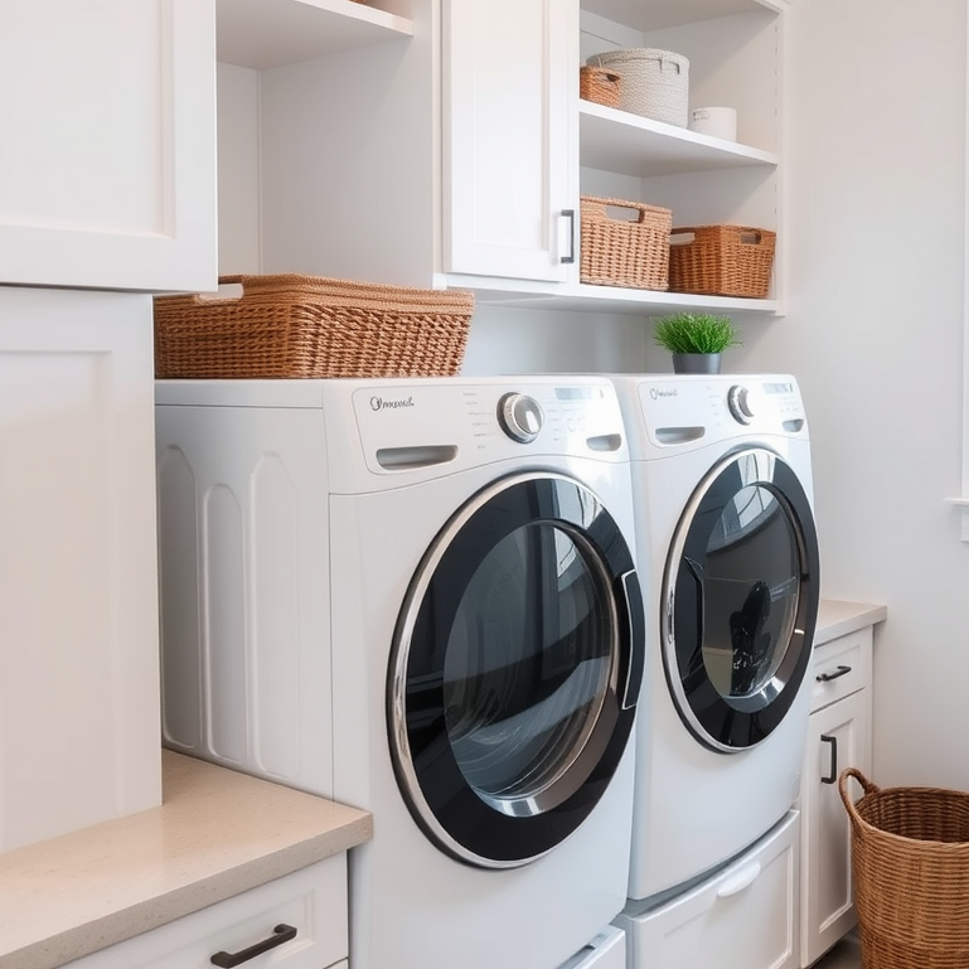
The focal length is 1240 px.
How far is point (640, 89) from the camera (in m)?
2.734
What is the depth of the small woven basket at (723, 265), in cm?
289.8
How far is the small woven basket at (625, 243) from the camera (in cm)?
262.3
